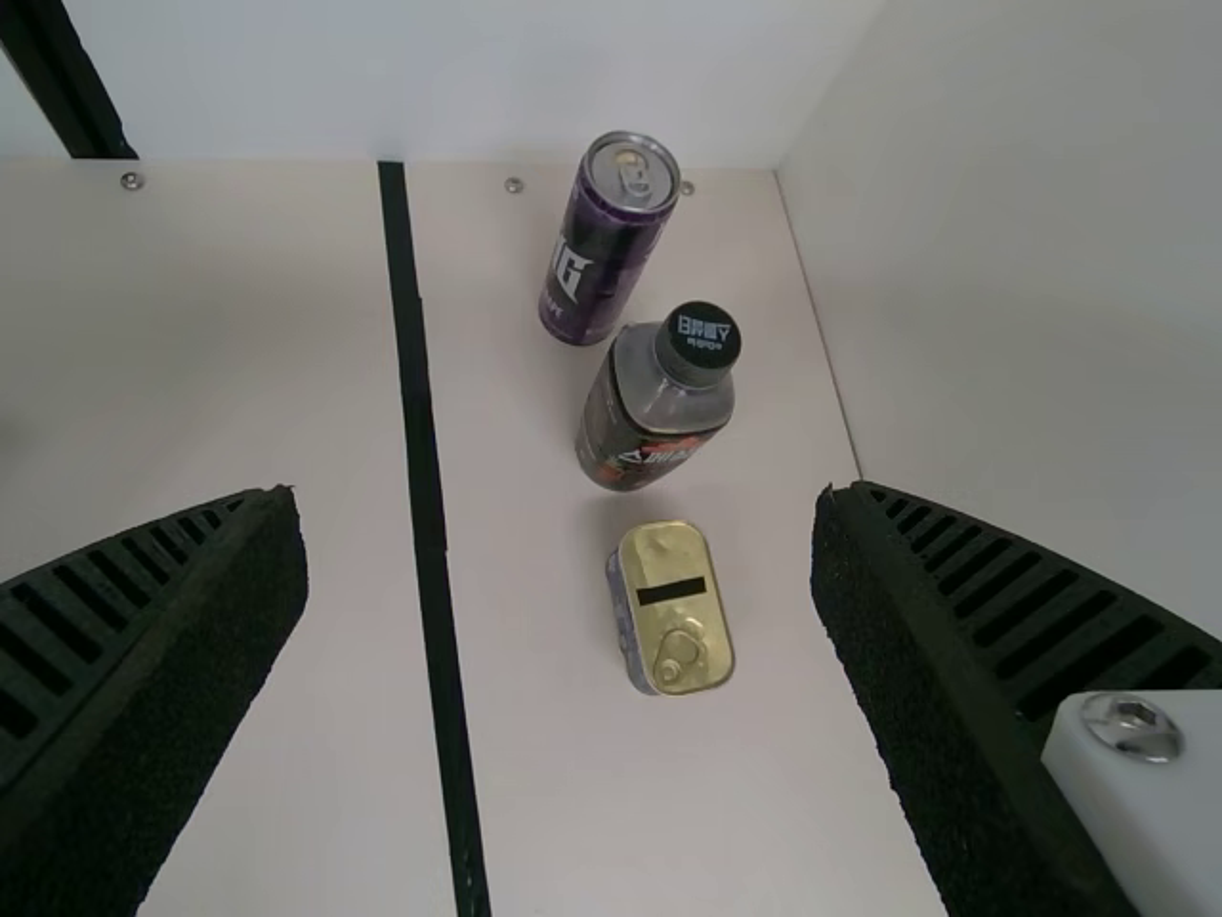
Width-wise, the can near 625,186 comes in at 5 cm.
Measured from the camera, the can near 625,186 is 40 cm away.
